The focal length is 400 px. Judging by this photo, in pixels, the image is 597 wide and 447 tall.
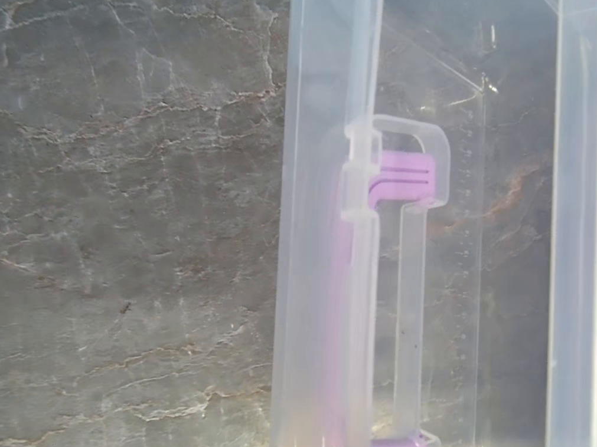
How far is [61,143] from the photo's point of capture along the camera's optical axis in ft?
0.753

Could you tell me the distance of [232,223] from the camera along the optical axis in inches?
8.98

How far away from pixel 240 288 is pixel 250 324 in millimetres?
20

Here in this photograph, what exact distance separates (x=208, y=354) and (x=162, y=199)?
84 millimetres

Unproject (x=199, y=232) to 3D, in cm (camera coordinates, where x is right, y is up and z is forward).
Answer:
(-5.3, -0.6, 22.7)

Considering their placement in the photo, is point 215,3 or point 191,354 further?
point 215,3

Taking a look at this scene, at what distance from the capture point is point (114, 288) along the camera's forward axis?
0.221 m

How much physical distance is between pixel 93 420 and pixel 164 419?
0.118 feet

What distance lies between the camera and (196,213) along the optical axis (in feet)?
0.748

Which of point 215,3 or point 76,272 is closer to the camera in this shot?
point 76,272

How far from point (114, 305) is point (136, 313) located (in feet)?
0.038

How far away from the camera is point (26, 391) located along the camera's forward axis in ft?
0.694

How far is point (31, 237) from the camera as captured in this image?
0.729 ft

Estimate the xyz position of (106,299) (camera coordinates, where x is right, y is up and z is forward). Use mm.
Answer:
(-102, -40, 220)

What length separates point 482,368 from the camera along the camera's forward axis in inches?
8.62

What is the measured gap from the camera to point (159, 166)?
230mm

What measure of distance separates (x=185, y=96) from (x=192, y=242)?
3.01 inches

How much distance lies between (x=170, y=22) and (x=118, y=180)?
0.290 ft

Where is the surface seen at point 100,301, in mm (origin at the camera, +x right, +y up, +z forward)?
(-104, -40, 219)

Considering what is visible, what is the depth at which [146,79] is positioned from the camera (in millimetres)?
236
